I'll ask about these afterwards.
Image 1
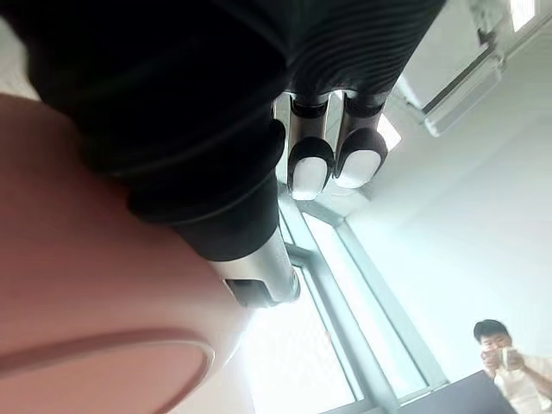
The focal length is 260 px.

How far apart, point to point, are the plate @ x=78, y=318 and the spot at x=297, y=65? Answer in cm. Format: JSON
{"result_cm": 9.1}

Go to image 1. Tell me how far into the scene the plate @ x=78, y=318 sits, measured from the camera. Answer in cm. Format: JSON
{"result_cm": 6.9}

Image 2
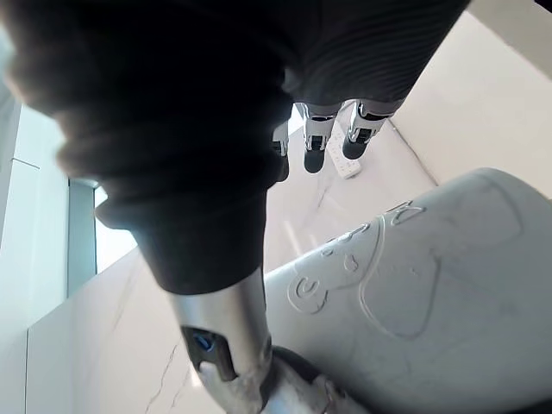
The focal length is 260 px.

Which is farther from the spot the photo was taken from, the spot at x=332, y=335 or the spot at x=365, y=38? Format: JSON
{"result": "spot at x=332, y=335"}

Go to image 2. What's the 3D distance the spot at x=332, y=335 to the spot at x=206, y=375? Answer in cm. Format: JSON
{"result_cm": 4.3}

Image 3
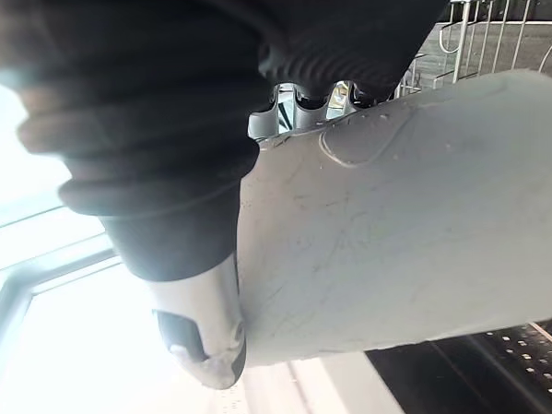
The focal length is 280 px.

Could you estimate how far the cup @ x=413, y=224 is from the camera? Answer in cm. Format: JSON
{"result_cm": 8.3}

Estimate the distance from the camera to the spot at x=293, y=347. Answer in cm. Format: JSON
{"result_cm": 8.7}

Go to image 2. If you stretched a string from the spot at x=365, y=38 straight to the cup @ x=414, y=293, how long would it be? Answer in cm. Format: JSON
{"result_cm": 6.1}

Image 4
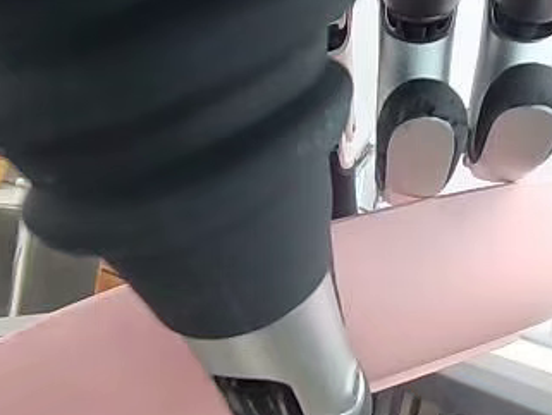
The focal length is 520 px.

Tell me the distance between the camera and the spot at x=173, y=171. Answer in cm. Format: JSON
{"result_cm": 5.5}

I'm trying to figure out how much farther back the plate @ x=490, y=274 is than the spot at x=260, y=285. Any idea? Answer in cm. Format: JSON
{"result_cm": 5.1}

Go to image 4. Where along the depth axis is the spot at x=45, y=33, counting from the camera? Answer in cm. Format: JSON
{"result_cm": 4.7}

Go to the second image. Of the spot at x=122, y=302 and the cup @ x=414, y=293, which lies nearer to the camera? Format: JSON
{"result": "cup @ x=414, y=293"}

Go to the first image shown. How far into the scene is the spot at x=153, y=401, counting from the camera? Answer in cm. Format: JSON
{"result_cm": 12.2}

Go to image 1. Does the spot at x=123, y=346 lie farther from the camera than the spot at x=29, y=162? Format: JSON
{"result": true}

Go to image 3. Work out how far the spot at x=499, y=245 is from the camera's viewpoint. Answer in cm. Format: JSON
{"result_cm": 7.9}

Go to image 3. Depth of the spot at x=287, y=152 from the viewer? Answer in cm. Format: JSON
{"result_cm": 9.4}

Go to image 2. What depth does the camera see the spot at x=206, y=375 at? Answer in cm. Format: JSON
{"result_cm": 6.6}

